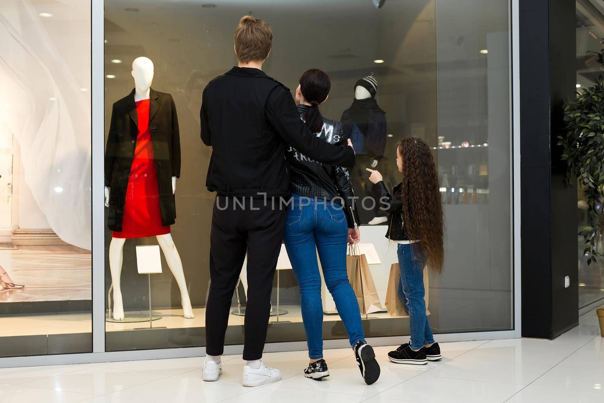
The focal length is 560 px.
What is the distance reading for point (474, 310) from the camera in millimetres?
3910

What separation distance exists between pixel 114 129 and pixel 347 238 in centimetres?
155

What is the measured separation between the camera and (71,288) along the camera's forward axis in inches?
128

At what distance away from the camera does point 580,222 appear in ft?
16.6

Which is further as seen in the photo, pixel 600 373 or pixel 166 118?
pixel 166 118

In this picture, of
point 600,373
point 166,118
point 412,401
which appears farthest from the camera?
point 166,118

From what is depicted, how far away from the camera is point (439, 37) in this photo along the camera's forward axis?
3.91 m

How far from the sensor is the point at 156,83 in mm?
3414

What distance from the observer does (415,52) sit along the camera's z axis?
12.7 feet

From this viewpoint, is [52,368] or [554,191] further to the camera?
[554,191]

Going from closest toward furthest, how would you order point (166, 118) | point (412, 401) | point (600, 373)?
point (412, 401)
point (600, 373)
point (166, 118)

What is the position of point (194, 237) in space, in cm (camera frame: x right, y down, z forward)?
(-67, 22, 349)

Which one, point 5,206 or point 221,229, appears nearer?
point 221,229

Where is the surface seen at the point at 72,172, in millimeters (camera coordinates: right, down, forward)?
(-1349, -173, 3281)

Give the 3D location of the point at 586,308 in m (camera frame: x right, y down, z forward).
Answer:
(2.60, 0.98, 5.11)

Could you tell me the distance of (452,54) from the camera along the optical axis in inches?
155

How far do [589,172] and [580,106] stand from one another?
450mm

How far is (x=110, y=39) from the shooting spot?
3314mm

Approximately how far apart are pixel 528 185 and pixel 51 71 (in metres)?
3.16

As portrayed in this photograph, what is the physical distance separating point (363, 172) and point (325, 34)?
0.97m

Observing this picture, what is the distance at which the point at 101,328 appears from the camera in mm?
3232

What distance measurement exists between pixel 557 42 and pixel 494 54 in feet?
1.41

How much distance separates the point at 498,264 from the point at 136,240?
2467mm
